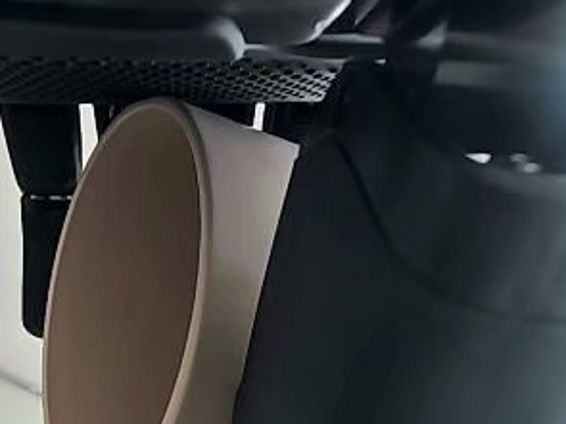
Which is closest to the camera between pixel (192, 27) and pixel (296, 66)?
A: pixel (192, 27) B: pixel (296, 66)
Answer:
A: pixel (192, 27)
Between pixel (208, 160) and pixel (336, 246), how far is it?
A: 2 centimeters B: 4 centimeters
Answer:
B: 4 centimeters
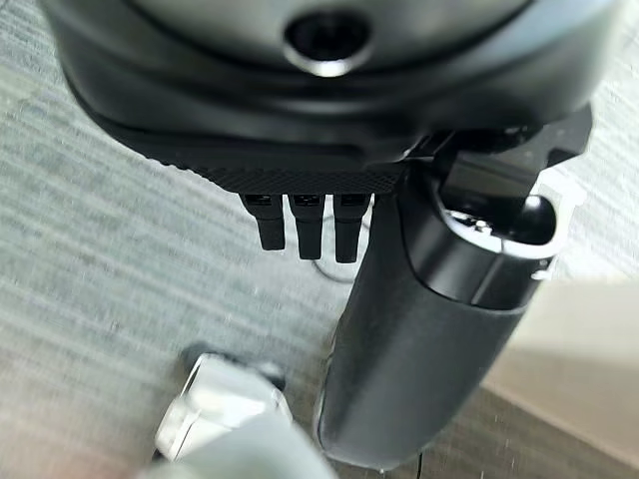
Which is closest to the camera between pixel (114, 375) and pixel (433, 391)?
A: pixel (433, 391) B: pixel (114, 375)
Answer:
A: pixel (433, 391)
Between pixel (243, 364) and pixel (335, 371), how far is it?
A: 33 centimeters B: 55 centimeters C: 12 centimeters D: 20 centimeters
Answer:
B: 55 centimeters
